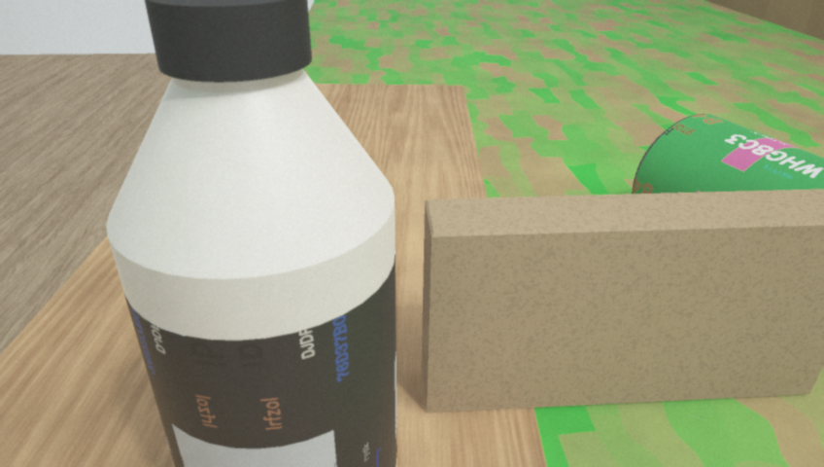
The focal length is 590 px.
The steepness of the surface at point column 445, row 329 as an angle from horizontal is 90 deg.
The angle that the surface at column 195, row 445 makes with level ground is 90 deg.
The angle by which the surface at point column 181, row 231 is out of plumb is 33 deg.
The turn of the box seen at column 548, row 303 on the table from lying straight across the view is 4 deg.
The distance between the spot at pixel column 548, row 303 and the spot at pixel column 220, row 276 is 12 cm.
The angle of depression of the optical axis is 30 deg.
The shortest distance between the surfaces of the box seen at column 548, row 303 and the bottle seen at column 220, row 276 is 2 cm.
